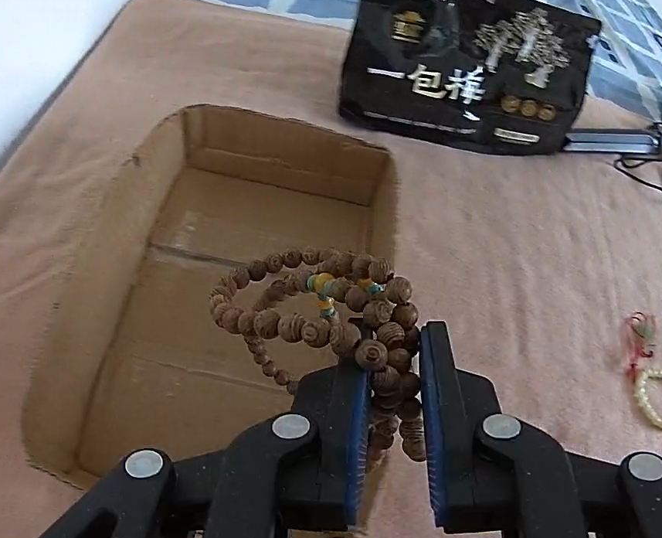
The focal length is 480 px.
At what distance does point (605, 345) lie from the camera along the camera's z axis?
33.0 centimetres

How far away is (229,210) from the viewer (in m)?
0.346

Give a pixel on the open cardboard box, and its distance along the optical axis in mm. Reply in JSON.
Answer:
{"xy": [113, 229], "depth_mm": 275}

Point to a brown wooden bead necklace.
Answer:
(307,314)

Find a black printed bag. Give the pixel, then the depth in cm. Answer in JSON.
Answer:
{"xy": [469, 82], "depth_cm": 39.5}

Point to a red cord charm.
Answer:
(640, 337)

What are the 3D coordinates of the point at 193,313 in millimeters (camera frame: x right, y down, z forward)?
(-89, 30, 299)

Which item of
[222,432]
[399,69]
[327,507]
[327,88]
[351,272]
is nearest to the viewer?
[327,507]

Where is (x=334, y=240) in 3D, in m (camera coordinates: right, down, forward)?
(0.002, -0.020, 0.346)

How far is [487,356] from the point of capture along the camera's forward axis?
1.034 ft

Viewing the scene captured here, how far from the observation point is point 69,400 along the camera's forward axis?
9.05 inches

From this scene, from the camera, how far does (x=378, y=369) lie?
4.22 inches

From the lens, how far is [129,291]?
29.8 cm

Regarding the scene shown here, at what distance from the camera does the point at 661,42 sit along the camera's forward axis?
0.800m

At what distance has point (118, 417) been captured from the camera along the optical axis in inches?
9.95

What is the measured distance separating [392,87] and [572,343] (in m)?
0.264

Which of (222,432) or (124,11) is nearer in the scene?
(222,432)

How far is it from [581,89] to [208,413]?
424 millimetres

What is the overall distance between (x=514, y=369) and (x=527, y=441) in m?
0.258

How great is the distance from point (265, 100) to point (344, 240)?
176 millimetres

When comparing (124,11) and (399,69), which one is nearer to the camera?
(399,69)
